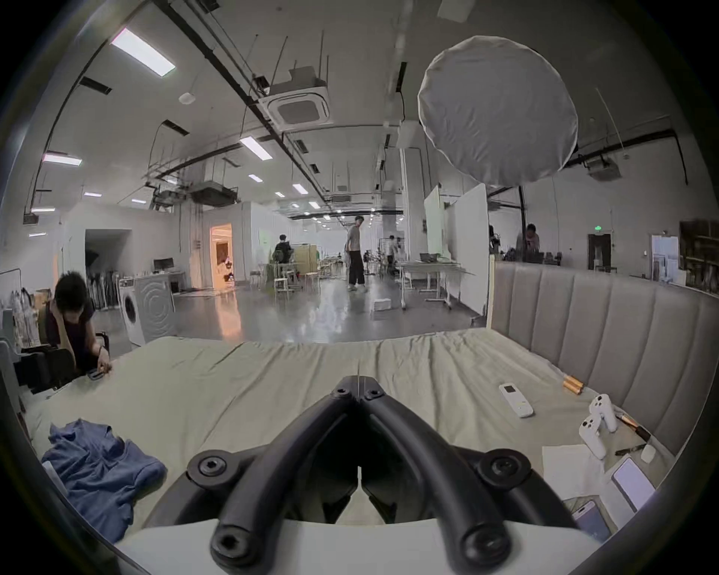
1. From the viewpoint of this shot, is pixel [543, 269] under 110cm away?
Yes.
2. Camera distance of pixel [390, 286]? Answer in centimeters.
Maybe 541.9cm.
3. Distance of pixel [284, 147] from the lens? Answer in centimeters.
Depth: 409.1cm.
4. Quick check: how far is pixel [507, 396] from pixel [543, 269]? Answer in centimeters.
Close to 49.5cm.
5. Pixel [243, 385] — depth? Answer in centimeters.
Looks like 58.8cm.
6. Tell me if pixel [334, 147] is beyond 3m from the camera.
Yes.
